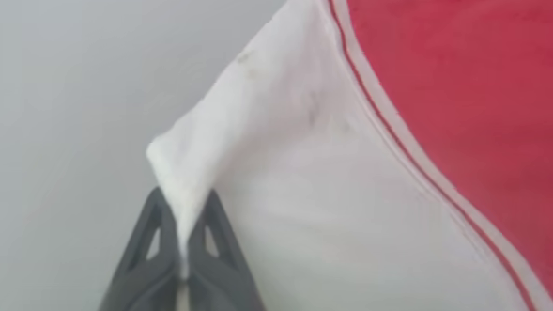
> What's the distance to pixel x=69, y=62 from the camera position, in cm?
36.0 centimetres.
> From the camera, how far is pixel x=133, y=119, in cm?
37.6 centimetres.
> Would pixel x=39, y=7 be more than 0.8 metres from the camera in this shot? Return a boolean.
False
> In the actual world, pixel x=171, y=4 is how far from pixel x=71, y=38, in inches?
3.5 inches.
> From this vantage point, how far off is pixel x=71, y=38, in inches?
13.9 inches.
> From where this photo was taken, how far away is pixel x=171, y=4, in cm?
38.6 centimetres.
